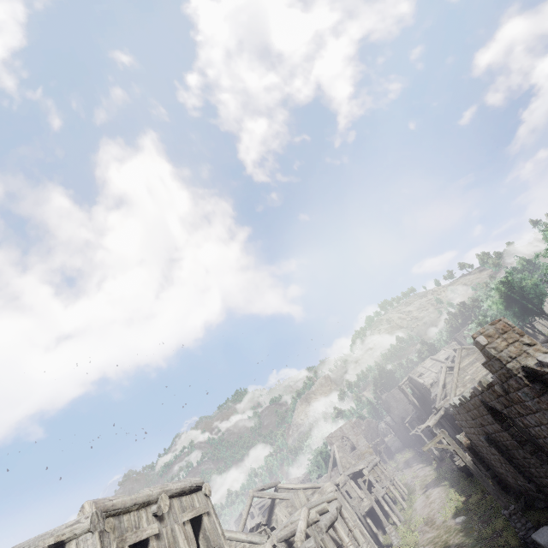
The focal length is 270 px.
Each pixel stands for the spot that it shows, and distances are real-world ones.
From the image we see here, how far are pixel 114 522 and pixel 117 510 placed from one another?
0.22m

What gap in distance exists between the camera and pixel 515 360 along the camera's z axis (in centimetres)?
877

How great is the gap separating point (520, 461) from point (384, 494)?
1946 centimetres

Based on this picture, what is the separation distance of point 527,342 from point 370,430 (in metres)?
73.1

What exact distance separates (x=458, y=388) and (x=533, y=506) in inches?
458

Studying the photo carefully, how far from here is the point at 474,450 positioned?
60.4 ft

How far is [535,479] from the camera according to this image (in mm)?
12844

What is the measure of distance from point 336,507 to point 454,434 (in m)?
23.4

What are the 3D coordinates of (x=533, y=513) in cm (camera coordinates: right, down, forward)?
(1279, 1182, 1353)

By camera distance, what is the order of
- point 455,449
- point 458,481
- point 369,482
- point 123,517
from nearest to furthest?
point 123,517, point 455,449, point 458,481, point 369,482

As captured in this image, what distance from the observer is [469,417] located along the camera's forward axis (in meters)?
15.3

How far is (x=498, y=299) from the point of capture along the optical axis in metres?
34.1

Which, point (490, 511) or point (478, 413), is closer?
point (478, 413)

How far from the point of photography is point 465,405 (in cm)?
1472

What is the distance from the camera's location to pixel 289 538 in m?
13.6

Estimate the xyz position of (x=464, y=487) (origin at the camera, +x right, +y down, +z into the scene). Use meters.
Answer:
(16.38, 18.37, 23.56)

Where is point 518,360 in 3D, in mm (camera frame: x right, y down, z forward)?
(7807, 2748, 8750)

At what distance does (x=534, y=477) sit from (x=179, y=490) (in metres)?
16.0

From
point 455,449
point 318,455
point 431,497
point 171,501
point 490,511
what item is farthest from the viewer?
point 318,455

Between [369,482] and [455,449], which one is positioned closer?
[455,449]

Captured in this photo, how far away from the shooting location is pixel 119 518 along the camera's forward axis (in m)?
6.54

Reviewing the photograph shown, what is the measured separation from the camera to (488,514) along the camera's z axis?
646 inches

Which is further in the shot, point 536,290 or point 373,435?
point 373,435
